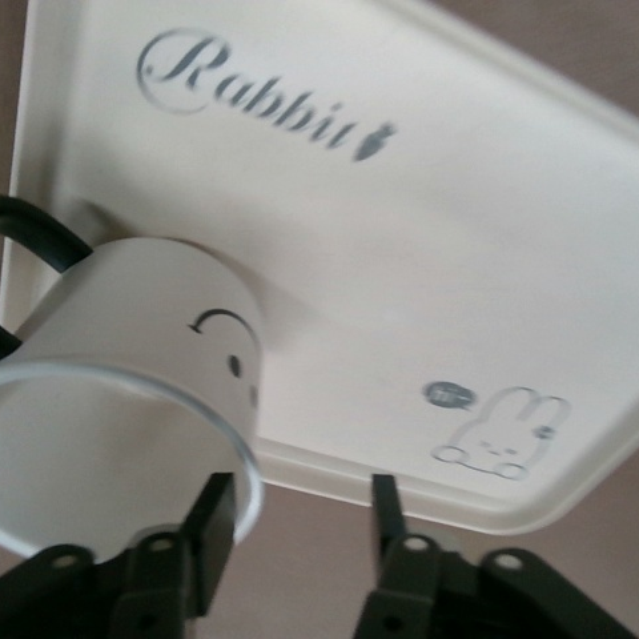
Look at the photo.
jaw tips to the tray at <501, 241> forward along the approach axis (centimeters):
5.2
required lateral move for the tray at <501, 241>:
right
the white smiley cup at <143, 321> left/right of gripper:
left
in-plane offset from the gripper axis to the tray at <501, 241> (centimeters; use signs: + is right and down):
[7.8, -9.2]
